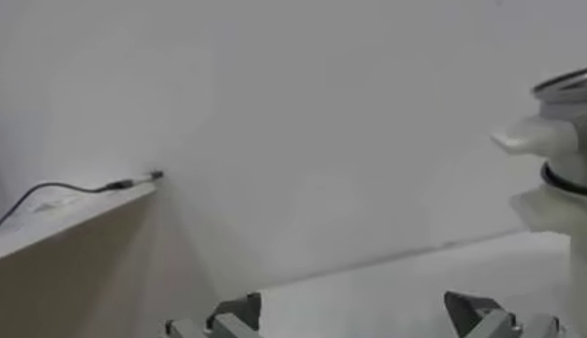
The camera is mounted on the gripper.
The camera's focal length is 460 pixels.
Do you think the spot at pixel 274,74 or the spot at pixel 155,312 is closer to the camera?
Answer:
Between the spot at pixel 274,74 and the spot at pixel 155,312, the one more in the foreground is the spot at pixel 274,74.
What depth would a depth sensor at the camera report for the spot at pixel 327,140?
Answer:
Along the camera's viewing axis, the spot at pixel 327,140 is 0.682 metres out.
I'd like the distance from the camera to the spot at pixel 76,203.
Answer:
The scene depth at the spot at pixel 76,203 is 0.645 metres.
